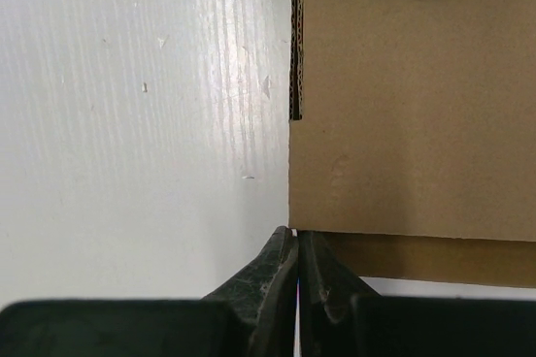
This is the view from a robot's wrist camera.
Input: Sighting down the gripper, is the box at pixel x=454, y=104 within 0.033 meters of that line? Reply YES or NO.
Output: NO.
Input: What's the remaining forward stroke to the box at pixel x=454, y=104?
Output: 0.032 meters.
